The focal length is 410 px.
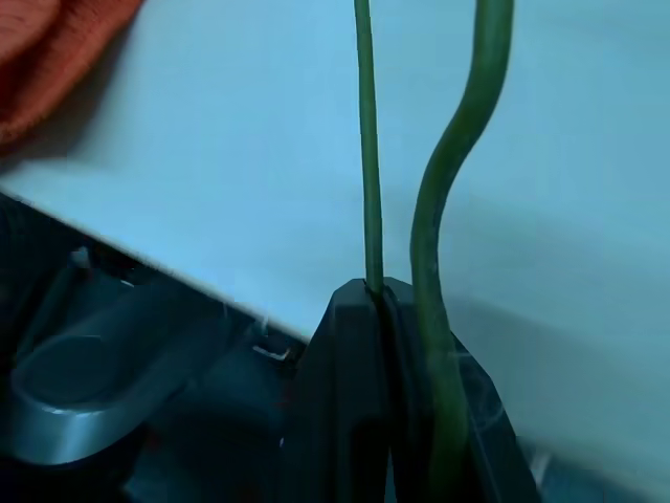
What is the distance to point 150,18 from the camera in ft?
0.602

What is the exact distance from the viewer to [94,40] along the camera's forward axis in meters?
0.176

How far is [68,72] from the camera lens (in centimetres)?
17.5

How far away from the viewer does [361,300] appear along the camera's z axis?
78 mm

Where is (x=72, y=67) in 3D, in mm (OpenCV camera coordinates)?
(-110, -79, 175)

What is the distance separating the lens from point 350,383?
6.0cm

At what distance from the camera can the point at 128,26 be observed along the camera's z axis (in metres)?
0.185

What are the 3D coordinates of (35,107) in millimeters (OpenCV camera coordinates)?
(-126, -62, 175)

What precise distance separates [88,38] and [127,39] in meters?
0.016

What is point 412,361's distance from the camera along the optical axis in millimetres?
65

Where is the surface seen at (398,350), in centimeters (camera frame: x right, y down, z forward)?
(1.1, 1.6, 6.7)

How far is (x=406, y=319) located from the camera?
0.070 meters

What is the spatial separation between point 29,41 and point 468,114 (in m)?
0.193

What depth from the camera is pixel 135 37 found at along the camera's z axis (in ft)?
0.604

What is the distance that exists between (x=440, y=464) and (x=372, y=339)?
20 mm
